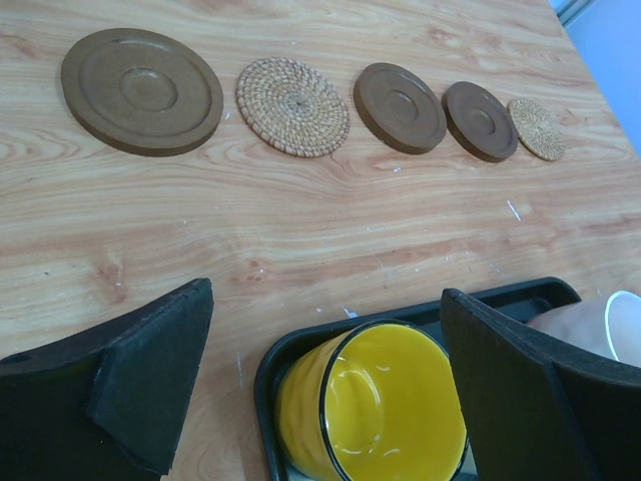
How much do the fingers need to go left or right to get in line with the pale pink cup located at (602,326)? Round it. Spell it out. Right twenty centimetres.
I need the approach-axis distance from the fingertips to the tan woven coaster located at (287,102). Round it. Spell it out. Twenty-four centimetres.
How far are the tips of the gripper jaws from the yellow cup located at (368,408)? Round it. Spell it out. Fifteen centimetres.
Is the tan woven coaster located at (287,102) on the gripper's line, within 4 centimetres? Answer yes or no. No.
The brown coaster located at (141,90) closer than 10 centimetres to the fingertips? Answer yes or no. No.
